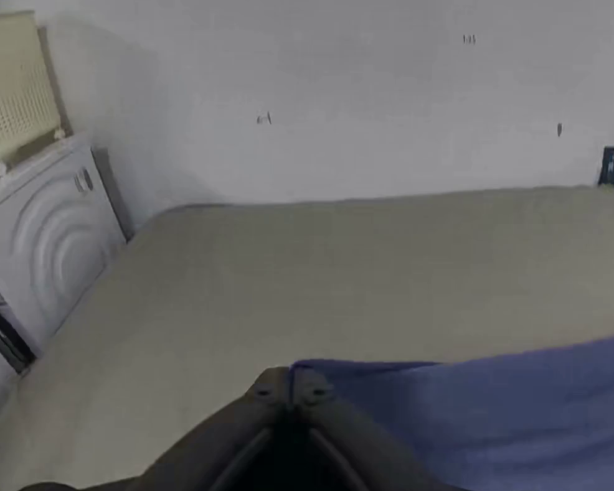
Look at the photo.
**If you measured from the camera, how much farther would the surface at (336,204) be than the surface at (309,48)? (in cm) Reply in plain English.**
The depth of the surface at (336,204) exceeds that of the surface at (309,48) by 17.2 centimeters.

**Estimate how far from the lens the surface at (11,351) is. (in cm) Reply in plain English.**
The depth at the surface at (11,351) is 69.2 centimeters.

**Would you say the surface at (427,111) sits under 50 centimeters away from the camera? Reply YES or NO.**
NO

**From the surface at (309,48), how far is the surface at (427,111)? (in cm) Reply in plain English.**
The Euclidean distance from the surface at (309,48) to the surface at (427,111) measures 39.8 centimeters.

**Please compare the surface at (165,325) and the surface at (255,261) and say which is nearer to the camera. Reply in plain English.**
Of the two, the surface at (165,325) and the surface at (255,261), the one nearest the camera is the surface at (165,325).

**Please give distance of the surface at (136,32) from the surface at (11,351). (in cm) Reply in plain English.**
In the real scene, the surface at (136,32) and the surface at (11,351) are separated by 102.6 centimeters, point to point.

